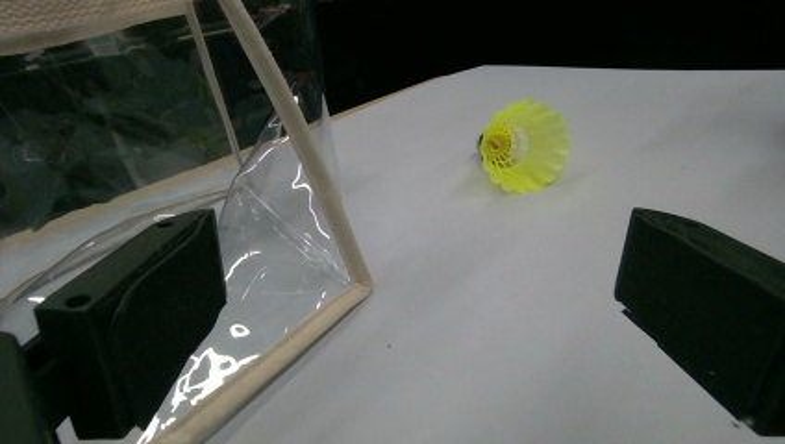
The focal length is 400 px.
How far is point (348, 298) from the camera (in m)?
0.209
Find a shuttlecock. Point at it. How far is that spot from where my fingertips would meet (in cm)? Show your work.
Where the fingertips would meet: pixel (428, 245), depth ≈ 11.2 cm
Shuttlecock: pixel (524, 145), depth ≈ 29.6 cm
Ahead = object depth - fingertip depth = 29.6 - 11.2 = 18.4 cm
Right of the fingertips ≈ 8.9 cm
Down from the fingertips ≈ -6.3 cm
Straight-line distance = sqrt(ahead^2 + right^2 + down^2) = sqrt(18.4^2 + 8.9^2 + (-6.3)^2) = 21.4 cm
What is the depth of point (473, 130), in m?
0.422
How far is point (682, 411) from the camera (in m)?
0.138
